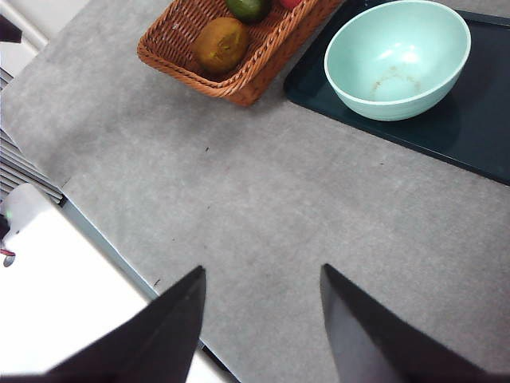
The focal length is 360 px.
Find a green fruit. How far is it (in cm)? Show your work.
Position in the image: (247, 13)
Edge pixels: (230, 11), (269, 11)
Apparent span = 269 - 230 = 39 px
Actual span: about 4.9 cm
Distance = focal length * actual span / apparent span = 360 * 4.9 / 39 = 45.2 cm
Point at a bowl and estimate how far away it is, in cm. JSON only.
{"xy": [397, 57], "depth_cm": 36.5}
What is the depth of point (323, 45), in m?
0.425
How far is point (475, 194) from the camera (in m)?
0.294
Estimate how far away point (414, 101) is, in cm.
28.8
